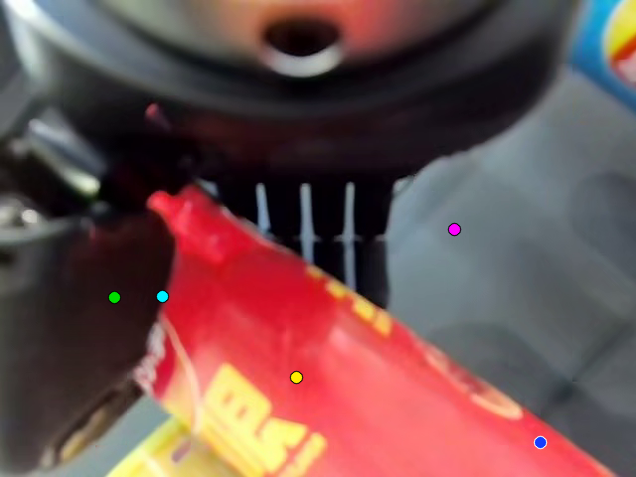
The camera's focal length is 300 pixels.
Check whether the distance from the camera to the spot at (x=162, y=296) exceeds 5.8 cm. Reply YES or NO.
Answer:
YES
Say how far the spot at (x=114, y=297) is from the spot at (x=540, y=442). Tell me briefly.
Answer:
About 10.0 cm, straight-line.
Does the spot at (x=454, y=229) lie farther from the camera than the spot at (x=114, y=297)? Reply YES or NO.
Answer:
YES
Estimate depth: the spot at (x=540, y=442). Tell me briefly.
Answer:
It's roughly 6.9 cm from the lens.
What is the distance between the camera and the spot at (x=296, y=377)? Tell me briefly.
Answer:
I'd estimate 7.3 cm.
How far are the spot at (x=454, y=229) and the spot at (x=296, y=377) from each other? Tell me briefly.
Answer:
About 23.5 cm, straight-line.
